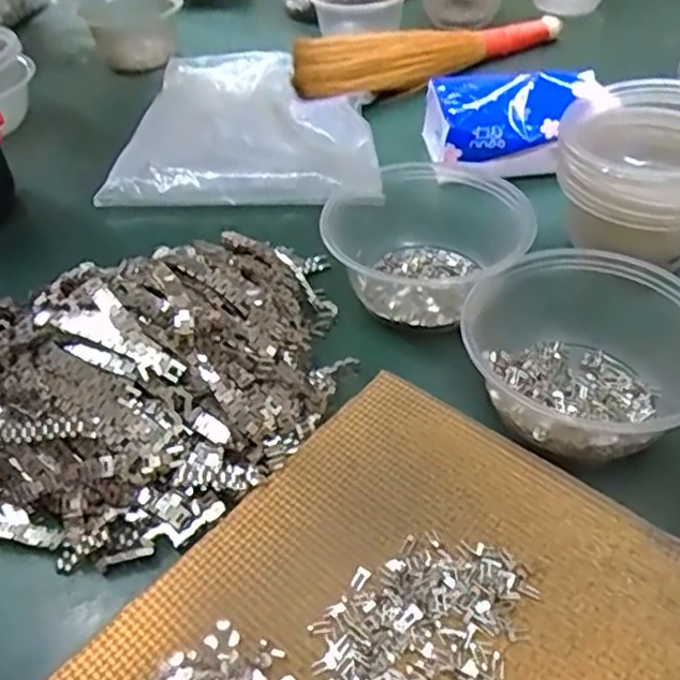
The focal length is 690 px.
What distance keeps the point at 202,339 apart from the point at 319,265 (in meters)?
0.15

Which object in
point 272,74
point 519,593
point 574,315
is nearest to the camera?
point 519,593

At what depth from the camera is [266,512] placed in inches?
14.00

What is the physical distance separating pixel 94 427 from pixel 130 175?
0.28 m

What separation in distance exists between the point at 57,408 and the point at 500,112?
15.57 inches

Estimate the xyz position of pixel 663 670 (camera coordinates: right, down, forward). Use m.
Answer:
(0.138, 0.141, 0.292)

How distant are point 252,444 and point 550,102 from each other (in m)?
0.37

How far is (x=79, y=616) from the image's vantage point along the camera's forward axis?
1.078ft

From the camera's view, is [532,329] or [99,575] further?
[532,329]

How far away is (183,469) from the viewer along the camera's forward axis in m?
0.36

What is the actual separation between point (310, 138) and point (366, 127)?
0.05m

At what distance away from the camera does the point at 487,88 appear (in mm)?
565

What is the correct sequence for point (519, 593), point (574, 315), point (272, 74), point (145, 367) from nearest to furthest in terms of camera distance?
point (519, 593) → point (145, 367) → point (574, 315) → point (272, 74)

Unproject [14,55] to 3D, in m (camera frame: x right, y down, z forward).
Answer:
(-0.300, -0.262, 0.632)

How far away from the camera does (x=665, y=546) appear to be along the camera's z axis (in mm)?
332

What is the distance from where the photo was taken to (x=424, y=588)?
1.031 ft

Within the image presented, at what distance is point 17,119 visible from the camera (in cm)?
67.3

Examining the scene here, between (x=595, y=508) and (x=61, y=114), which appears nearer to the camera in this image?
(x=595, y=508)

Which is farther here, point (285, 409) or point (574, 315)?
point (574, 315)

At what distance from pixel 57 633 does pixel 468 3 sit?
0.77 m

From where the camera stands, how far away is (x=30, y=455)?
36.5cm

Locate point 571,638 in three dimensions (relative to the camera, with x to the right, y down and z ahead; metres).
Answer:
(0.102, 0.132, 0.304)

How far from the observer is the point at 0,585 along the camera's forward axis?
344 millimetres
